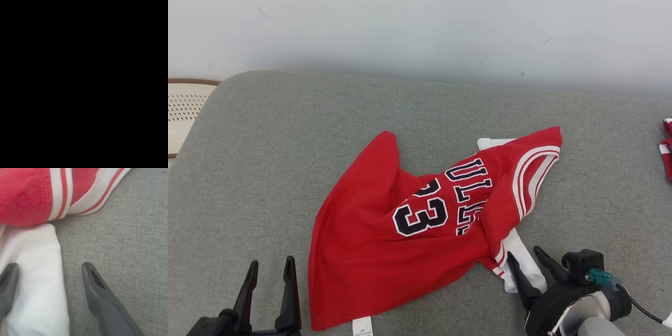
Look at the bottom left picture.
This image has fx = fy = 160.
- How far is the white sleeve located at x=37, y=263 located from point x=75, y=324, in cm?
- around 4.1 centimeters
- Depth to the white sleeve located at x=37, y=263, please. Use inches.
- around 3.8 inches
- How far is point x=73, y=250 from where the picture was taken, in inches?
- around 4.5 inches
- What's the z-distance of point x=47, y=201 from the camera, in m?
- around 0.096 meters
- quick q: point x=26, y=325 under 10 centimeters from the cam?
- yes
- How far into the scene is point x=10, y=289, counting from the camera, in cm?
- around 7.9 centimeters
